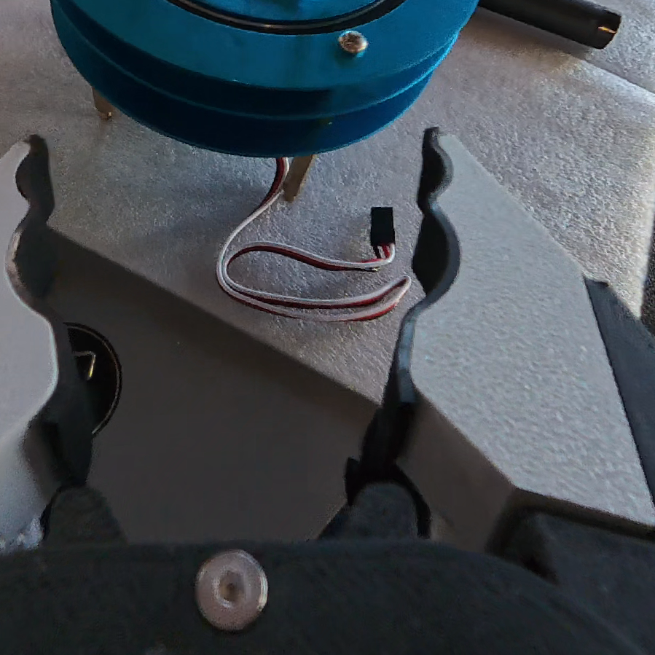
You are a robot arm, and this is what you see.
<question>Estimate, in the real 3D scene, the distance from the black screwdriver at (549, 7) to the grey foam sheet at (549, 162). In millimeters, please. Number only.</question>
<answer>70</answer>
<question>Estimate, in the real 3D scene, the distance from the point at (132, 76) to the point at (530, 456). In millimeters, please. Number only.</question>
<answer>105</answer>
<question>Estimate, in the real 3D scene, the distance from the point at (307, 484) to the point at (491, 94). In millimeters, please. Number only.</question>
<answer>161</answer>
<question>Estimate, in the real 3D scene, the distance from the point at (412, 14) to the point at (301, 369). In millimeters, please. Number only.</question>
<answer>106</answer>
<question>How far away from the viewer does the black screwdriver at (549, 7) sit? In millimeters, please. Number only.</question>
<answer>233</answer>
